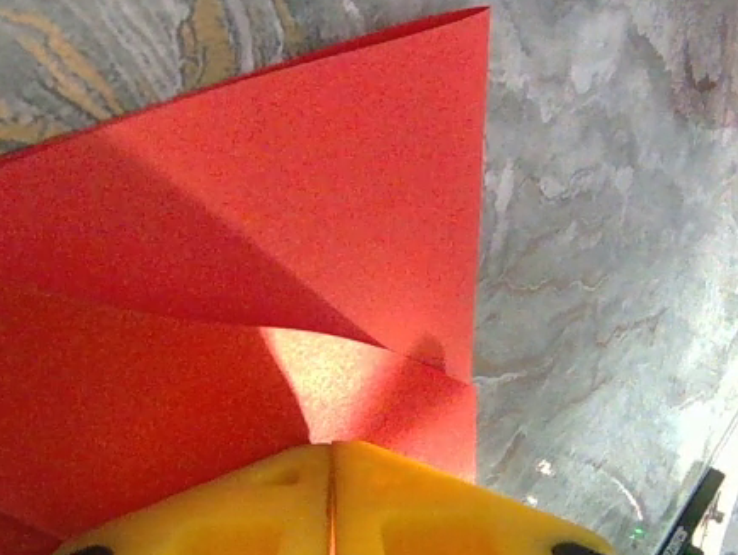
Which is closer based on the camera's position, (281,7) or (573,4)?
(281,7)

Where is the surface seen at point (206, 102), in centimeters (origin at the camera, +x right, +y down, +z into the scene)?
(-1.5, -1.6, 6.0)

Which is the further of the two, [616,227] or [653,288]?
[653,288]

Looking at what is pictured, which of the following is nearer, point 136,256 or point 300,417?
point 136,256

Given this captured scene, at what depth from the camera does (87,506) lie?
0.213ft

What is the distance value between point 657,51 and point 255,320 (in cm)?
12.4

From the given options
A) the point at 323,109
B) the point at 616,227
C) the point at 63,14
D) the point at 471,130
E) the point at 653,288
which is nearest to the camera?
the point at 63,14

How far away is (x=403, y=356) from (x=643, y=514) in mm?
275

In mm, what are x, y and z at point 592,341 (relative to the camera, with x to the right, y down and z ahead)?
(59, 17, 183)

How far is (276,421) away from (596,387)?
0.456 feet

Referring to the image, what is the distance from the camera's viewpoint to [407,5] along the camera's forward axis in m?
0.080

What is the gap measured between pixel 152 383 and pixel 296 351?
21mm

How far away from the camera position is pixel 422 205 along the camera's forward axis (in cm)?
9.5

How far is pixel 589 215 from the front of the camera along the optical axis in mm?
151

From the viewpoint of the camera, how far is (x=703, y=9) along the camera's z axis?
0.170 metres

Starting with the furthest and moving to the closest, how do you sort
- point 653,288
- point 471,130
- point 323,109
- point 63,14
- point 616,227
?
point 653,288 > point 616,227 > point 471,130 > point 323,109 > point 63,14

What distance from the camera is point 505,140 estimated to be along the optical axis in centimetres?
11.0

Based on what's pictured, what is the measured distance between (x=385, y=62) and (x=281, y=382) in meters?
0.040

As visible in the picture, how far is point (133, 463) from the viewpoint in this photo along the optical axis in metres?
0.068

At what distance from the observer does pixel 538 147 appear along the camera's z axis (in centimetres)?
12.0

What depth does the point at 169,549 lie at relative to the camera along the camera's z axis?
6.4cm

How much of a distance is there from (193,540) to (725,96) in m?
0.212

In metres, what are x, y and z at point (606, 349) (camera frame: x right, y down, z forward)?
(0.066, 0.020, 0.195)
